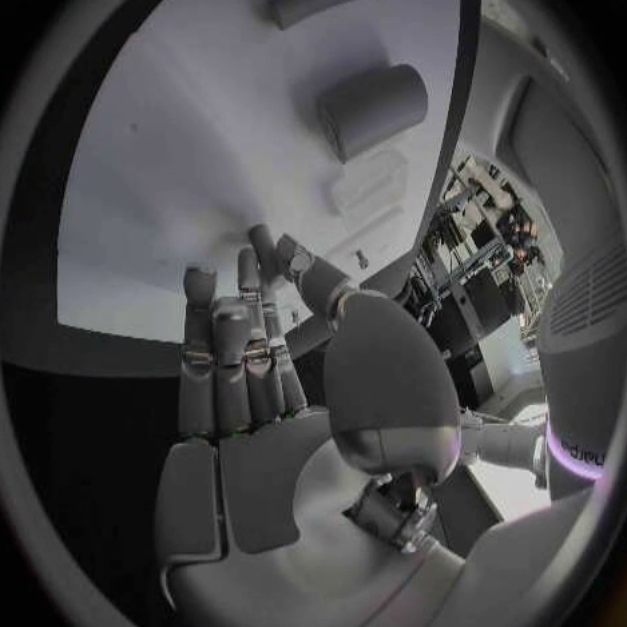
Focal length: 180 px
Please estimate how far the point at (286, 173) lies from the point at (277, 116). In centimeters, please. Round it.

The distance is about 4 centimetres.

Which is farther away in this picture, the point at (218, 214) or the point at (197, 182)?

It would be the point at (218, 214).

closest to cam between the point at (395, 278) and the point at (405, 235)?

The closer one is the point at (405, 235).

How far off is the point at (286, 173) from whoever took this picture, in centimeters? Round it.

The point at (286, 173) sits about 11 centimetres away.

I need to know: is the point at (277, 116) over 16 centimetres from the camera?

No.

